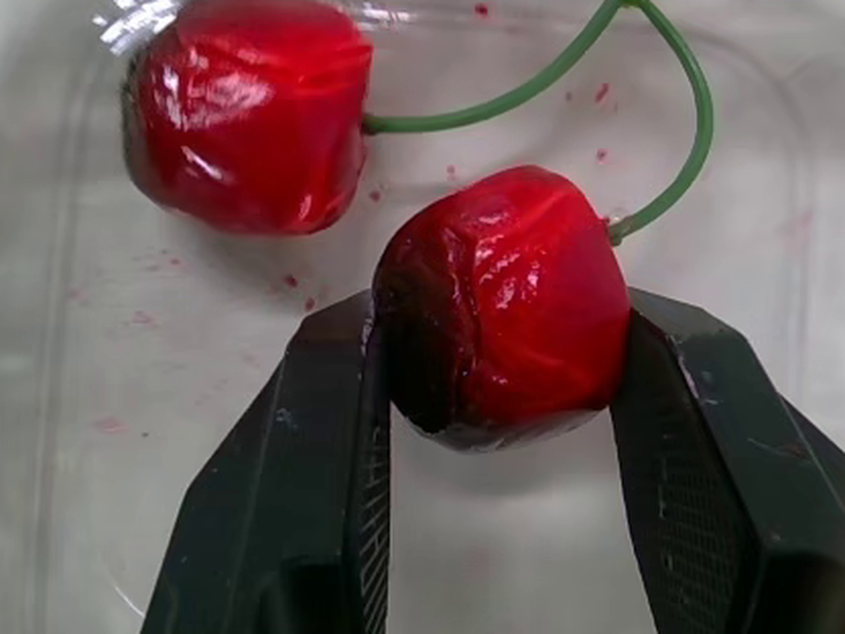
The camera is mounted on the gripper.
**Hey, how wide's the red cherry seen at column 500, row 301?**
2.7 cm

